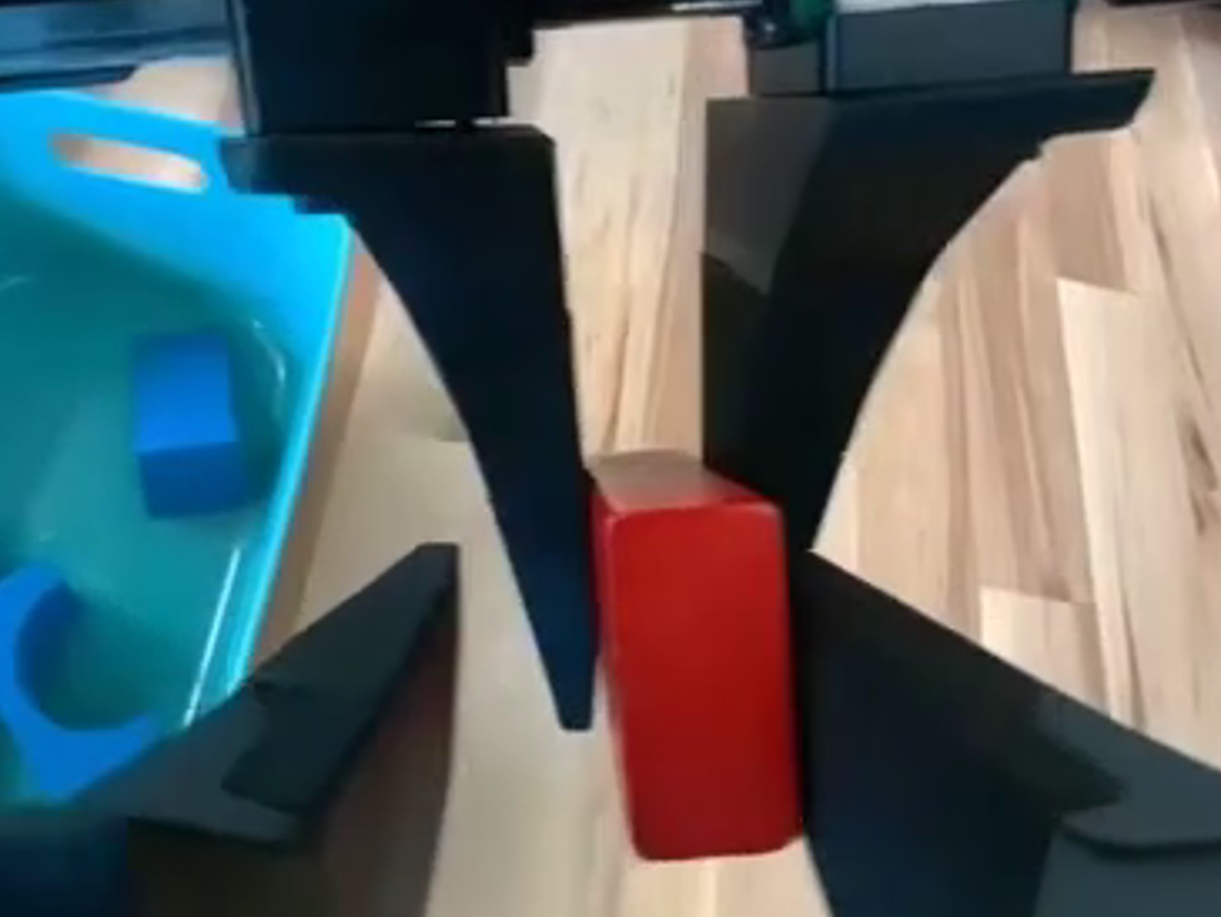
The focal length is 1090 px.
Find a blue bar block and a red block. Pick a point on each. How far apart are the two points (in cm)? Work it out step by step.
Blue bar block: pixel (192, 440), depth: about 31.6 cm
Red block: pixel (690, 533), depth: about 9.3 cm
Difference across the image: about 11.2 cm
Depth difference = 31.6 - 9.3 = 22.3 cm
Total distance = sqrt(difference across the image^2 + depth difference^2) = sqrt(11.2^2 + 22.3^2) = 25.0 cm
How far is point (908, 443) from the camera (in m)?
0.39
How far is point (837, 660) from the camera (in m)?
0.09
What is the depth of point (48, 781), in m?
0.26
